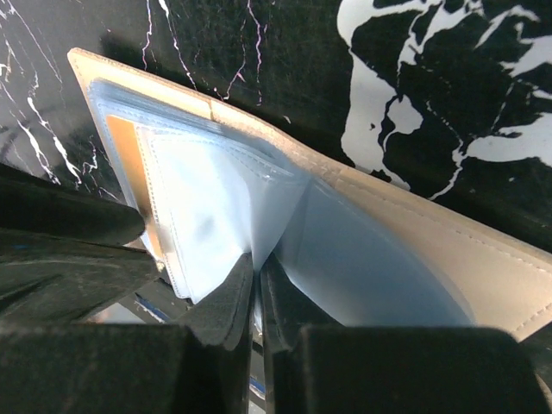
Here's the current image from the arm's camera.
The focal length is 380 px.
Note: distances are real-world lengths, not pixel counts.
The spot at column 1, row 297 and the spot at column 32, row 346 sit about 10.1 centimeters from each other.
The spot at column 464, row 109 and the spot at column 284, row 191 sit about 5.0 centimeters from each other.
The spot at column 259, row 216 and the spot at column 182, row 77 sit about 4.8 centimeters from each other.
Along the camera's viewing axis, the spot at column 182, row 77 is 11.2 centimeters out.
Of the spot at column 464, row 109 and the spot at column 259, row 216, nearest the camera position is the spot at column 464, row 109.
Given the spot at column 32, row 346 and the spot at column 1, row 297, the farther one from the lens is the spot at column 1, row 297.
